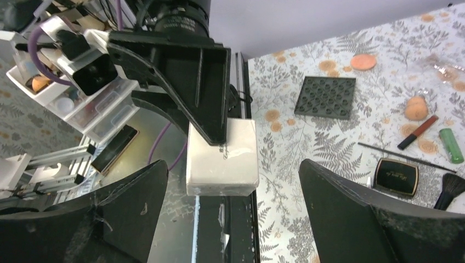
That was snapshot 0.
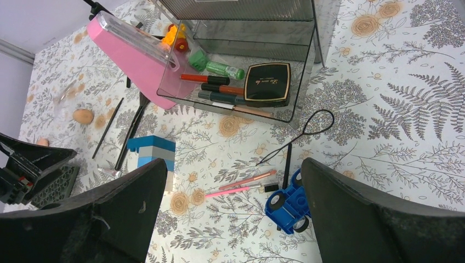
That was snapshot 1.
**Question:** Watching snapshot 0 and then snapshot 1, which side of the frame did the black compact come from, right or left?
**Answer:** right

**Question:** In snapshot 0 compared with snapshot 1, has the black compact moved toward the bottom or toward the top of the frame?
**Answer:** toward the bottom

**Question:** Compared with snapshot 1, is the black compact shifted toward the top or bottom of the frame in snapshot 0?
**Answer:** bottom

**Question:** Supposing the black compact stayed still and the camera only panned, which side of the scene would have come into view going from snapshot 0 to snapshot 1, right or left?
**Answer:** right

